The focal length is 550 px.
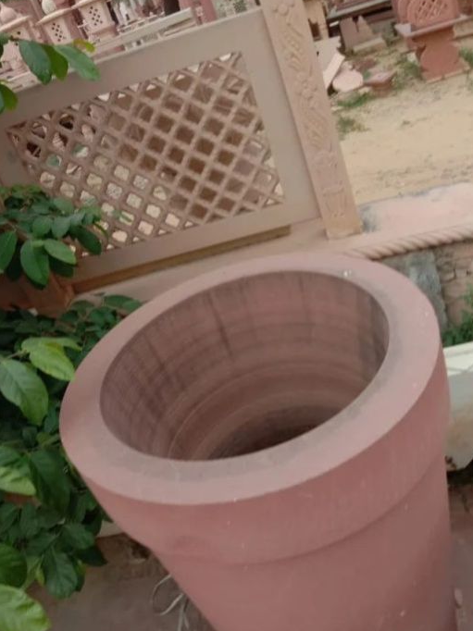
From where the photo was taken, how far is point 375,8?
8.28m

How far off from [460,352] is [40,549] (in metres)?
1.19

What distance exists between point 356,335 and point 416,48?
576 centimetres

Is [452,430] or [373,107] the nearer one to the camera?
[452,430]

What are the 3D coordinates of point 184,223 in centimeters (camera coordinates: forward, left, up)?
(194, 19, 33)

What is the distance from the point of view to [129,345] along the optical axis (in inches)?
44.5

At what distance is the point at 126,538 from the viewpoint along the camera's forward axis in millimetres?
1864

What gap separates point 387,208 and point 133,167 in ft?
3.03

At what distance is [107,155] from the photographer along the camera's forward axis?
182 cm

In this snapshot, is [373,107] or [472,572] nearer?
[472,572]

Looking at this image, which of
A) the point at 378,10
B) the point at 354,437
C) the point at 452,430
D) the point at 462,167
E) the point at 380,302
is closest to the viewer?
the point at 354,437

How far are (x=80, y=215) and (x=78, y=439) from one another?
0.73 metres

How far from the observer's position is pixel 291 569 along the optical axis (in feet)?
2.67

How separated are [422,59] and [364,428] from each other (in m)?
5.75

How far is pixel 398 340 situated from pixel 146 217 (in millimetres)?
1246

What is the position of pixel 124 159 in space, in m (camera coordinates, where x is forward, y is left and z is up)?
(1.89, 0.39, 0.54)

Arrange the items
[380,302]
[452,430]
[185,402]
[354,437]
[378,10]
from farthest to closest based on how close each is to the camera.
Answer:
1. [378,10]
2. [452,430]
3. [185,402]
4. [380,302]
5. [354,437]

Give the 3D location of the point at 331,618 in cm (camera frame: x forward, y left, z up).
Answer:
(92, -16, -50)

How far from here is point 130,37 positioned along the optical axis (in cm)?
537

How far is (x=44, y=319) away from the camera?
1.65m

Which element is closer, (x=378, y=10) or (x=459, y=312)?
(x=459, y=312)

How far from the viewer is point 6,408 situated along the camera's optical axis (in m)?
1.37

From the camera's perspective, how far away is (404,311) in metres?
0.95
